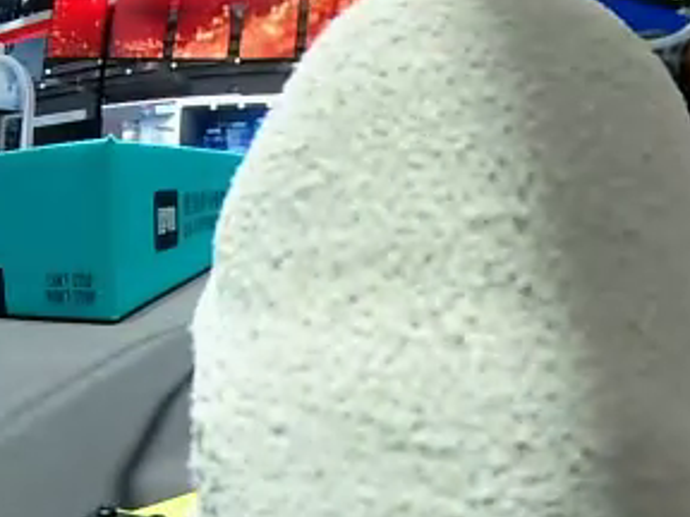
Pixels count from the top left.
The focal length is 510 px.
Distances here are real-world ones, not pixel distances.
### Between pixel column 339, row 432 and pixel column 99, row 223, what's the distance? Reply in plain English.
I'd say 371 millimetres.

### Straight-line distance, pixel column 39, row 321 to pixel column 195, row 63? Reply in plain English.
Close to 5465 millimetres.

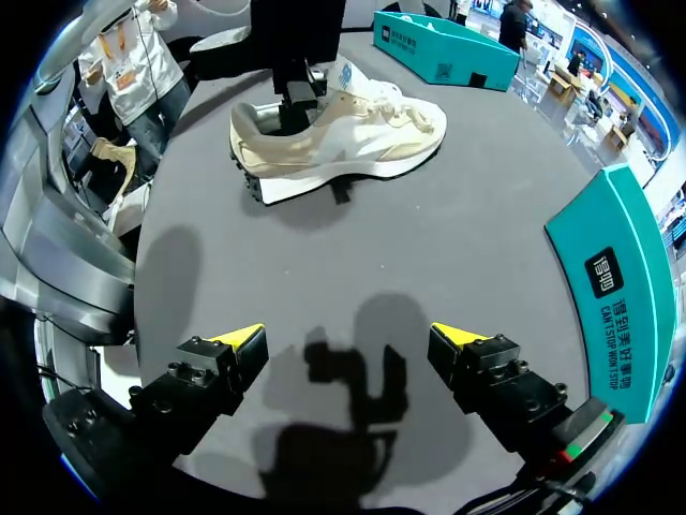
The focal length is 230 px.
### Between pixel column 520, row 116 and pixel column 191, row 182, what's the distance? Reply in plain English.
I'd say 726 millimetres.

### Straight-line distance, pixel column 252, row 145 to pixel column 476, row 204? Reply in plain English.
Close to 278 millimetres.

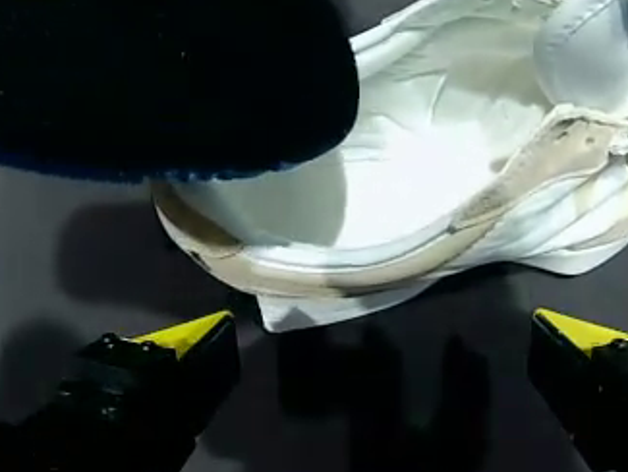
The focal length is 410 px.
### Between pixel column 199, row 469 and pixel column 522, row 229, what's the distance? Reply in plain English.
I'd say 193 millimetres.

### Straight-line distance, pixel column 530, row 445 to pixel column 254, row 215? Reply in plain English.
Close to 173 millimetres.

